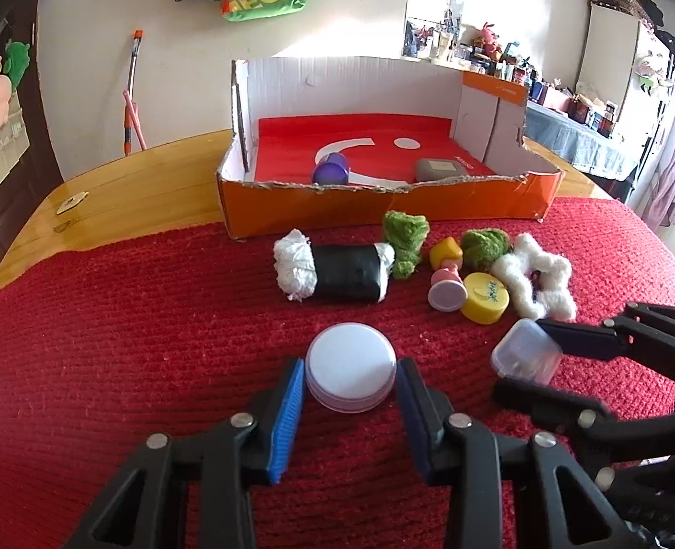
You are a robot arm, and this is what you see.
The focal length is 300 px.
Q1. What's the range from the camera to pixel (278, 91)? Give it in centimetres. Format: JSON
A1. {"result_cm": 28.8}

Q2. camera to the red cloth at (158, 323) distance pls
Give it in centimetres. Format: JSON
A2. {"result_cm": 13.8}

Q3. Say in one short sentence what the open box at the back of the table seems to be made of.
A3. It seems to be made of cardboard.

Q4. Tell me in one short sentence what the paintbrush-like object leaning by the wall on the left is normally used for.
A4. A paintbrush is normally used for applying paint.

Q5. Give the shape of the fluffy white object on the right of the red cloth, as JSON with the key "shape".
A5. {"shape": "star"}

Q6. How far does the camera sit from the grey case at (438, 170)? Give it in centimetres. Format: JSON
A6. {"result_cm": 22.9}

